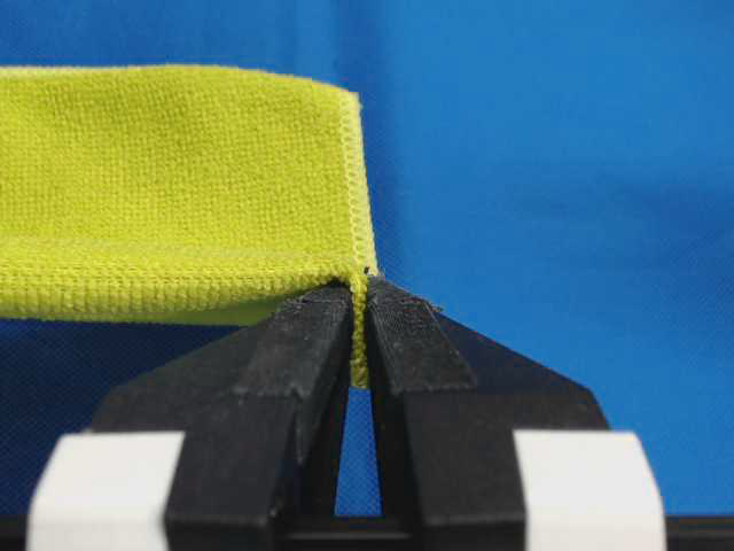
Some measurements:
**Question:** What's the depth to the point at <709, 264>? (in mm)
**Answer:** 252 millimeters

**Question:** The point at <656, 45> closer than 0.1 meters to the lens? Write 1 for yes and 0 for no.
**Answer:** 0

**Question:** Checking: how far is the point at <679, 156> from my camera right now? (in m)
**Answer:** 0.264 meters

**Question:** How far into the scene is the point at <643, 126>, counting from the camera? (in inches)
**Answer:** 10.5 inches

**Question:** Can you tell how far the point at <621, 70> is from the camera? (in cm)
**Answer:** 27.3 centimeters

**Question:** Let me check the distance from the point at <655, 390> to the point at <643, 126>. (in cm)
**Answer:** 9.7 centimeters

